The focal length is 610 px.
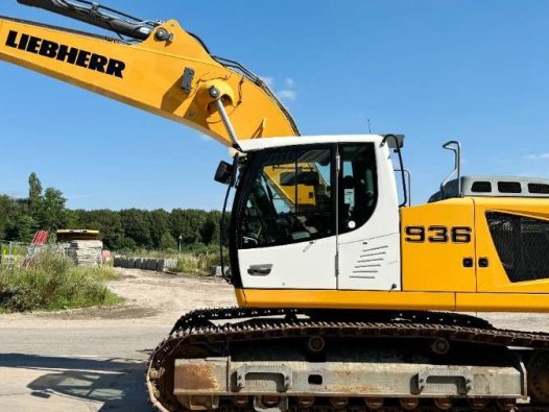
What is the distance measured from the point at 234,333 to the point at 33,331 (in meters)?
8.99

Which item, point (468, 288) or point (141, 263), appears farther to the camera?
point (141, 263)

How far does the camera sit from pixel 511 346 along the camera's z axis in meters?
6.75

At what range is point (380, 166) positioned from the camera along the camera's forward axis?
6497mm

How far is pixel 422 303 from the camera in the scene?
6.34 meters

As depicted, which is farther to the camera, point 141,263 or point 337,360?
point 141,263

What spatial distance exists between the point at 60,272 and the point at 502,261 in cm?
1570

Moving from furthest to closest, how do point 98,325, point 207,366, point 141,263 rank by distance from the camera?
point 141,263 > point 98,325 > point 207,366

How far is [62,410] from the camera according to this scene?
21.4ft

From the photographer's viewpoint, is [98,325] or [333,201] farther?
[98,325]

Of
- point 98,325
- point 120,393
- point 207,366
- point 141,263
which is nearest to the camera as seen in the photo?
point 207,366

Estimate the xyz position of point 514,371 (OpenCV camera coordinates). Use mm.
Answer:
(2442, 1696, 6342)

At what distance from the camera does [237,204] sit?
6.52 m

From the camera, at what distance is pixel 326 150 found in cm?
653

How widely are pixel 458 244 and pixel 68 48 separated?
5.17 m

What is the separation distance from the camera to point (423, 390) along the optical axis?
6300 millimetres

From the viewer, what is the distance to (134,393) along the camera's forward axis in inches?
294

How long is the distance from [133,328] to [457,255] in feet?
33.2

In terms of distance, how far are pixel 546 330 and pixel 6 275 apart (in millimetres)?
15078

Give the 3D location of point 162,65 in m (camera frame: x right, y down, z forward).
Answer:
(-1.40, -1.76, 7.51)

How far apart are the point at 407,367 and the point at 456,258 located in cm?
124

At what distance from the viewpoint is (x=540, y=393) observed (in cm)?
658

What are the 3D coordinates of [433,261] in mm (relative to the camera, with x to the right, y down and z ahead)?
(1638, 571, 6361)
